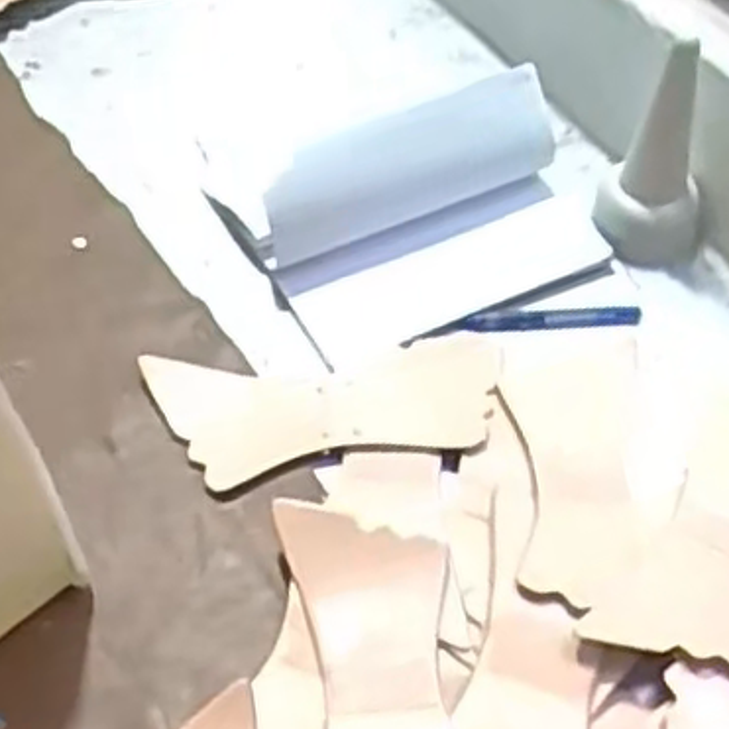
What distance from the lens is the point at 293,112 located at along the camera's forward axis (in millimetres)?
952

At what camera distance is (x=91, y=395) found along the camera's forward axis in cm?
76.5

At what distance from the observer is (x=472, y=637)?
636 mm

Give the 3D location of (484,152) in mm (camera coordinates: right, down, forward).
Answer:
(78, -138, 811)

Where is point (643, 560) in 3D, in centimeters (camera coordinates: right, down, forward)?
(15.2, 10.7, 67.1)

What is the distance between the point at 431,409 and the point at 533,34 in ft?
1.440

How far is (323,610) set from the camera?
0.642 metres

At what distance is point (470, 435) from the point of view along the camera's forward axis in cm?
71.9

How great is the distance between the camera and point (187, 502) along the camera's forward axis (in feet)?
2.304

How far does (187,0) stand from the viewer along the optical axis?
1014mm

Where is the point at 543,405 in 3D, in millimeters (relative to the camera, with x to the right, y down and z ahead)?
(107, 25, 742)

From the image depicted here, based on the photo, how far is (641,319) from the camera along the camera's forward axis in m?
0.791

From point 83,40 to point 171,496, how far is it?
46.1cm

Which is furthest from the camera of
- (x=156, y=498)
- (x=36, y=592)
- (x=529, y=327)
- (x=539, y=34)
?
(x=539, y=34)

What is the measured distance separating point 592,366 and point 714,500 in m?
0.115

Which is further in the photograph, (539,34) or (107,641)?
(539,34)

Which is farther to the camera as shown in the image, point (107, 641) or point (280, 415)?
point (280, 415)

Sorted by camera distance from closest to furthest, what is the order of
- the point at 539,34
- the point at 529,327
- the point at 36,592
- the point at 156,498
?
the point at 36,592, the point at 156,498, the point at 529,327, the point at 539,34

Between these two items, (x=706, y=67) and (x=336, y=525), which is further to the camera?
(x=706, y=67)

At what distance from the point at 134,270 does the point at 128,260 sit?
11 millimetres

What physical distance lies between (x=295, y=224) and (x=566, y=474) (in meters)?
0.239

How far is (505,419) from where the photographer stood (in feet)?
2.412

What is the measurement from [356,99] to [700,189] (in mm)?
288
